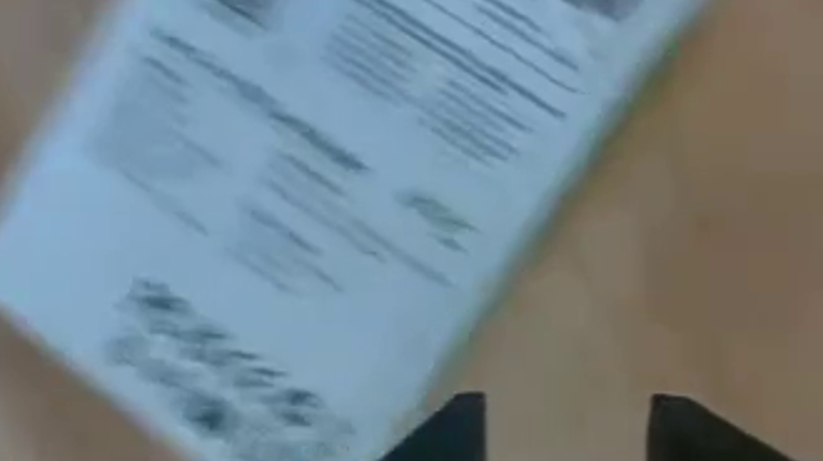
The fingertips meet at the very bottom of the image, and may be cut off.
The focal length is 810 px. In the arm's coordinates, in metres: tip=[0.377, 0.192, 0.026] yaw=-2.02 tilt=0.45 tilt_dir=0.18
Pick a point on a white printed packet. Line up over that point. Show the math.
White printed packet: pixel (395, 18)
Spot straight below the gripper: (617, 412)
Error right in the picture ≈ -0.034 m
Error up in the picture ≈ 0.065 m
Picture right, in the arm's axes = (cos(yaw), sin(yaw)) = (cos(-2.02), sin(-2.02)) = (-0.434, -0.901)
Picture up, in the arm's axes = (-sin(yaw), cos(yaw)) = (0.901, -0.434)
Move = error right * picture right + error up * picture up = -0.034 * (-0.434, -0.901) + 0.065 * (0.901, -0.434) = (0.073, 0.002) m
Goal = tip + move = (0.377, 0.192) + (0.073, 0.002) = (0.450, 0.194) m
Length of the move = sqrt(0.073^2 + 0.002^2) = 0.073 m
Lined up already (within 0.02 m)? 0.073 >= 0.02, so no
